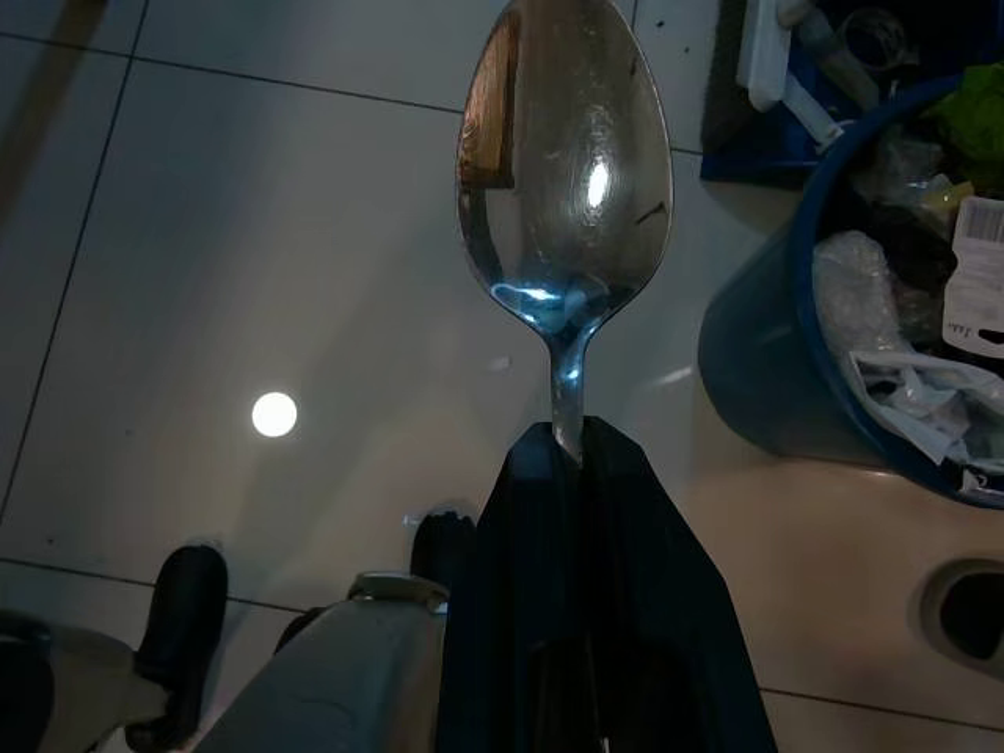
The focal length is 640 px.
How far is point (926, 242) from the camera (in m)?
0.443
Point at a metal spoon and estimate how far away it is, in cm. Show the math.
Position in the image: (568, 159)
Endpoints: (460, 230), (669, 230)
Size in the image = 669 - 460 = 209 px
True size ≈ 3.9 cm
Depth = focal length * true size / size in the image = 640 * 3.9 / 209 = 11.9 cm
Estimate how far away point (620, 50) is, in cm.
11.1
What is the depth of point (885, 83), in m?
0.706
